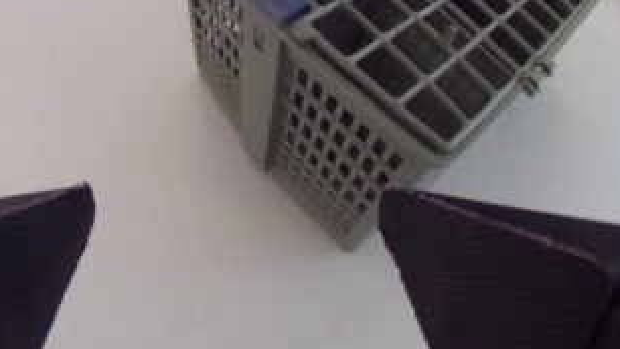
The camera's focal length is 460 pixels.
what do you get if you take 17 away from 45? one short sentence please 45 minus 17 is 28.
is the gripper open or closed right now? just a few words it's open
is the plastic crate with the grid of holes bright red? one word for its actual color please gray
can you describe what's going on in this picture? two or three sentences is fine a gray plastic basket or crate with holes in its sides and a grid on top sits on a plain white surface. there's a bit of blue at its upper edge. two dark gripper fingers come in from the left and right sides of the view.
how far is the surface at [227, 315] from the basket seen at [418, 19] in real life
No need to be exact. around 0.16 metres
